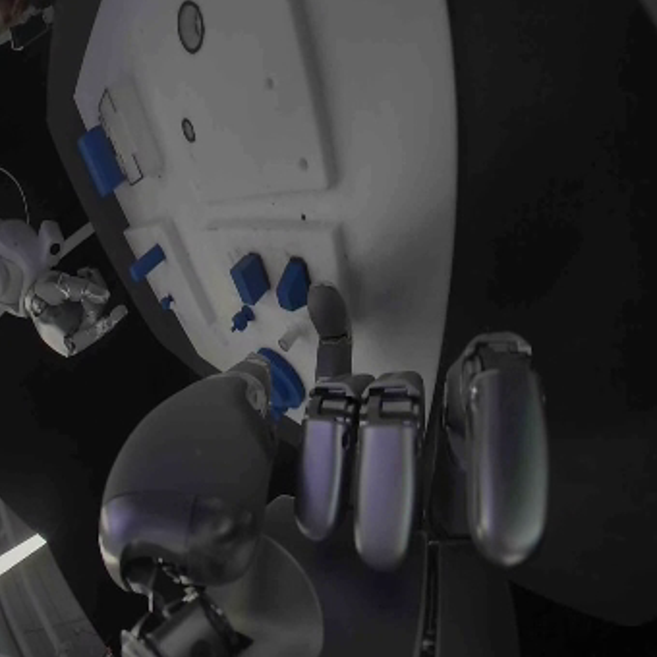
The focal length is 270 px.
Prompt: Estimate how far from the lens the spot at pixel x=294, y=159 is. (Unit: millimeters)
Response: About 103 mm

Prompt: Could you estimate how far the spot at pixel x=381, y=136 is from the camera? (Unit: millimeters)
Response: About 88 mm

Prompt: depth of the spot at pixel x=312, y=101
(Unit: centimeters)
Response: About 8.5 cm

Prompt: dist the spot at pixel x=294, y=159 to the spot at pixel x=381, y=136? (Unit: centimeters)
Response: About 3.7 cm

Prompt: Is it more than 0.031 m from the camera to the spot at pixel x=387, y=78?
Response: Yes

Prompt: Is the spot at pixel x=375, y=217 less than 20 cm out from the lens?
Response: Yes

